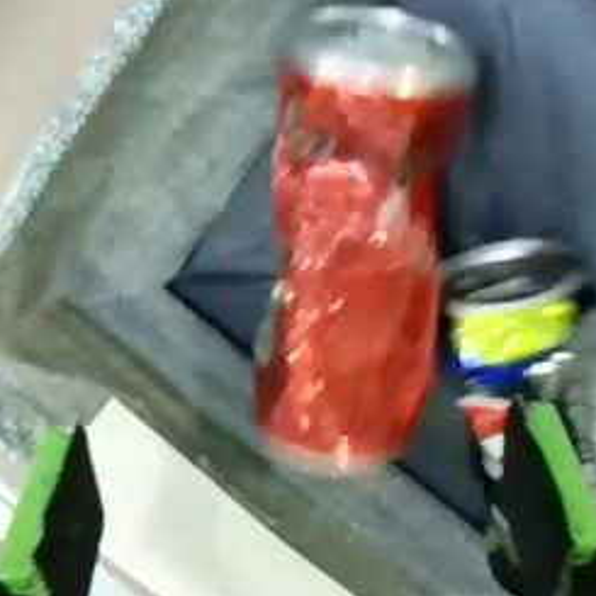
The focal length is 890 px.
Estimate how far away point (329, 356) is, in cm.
23.4
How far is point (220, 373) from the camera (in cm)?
30.1
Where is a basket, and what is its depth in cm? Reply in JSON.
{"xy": [130, 181], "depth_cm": 27.6}
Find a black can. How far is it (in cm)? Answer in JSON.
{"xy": [526, 341], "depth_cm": 25.2}
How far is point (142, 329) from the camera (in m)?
0.300
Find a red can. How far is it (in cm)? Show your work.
Location: (356, 239)
Endpoints: (279, 232), (436, 245)
Span in the image = sqrt((436 - 279)^2 + (245 - 232)^2) = 158 px
Real span: about 4.1 cm
Depth = focal length * real span / span in the image = 890 * 4.1 / 158 = 23.1 cm
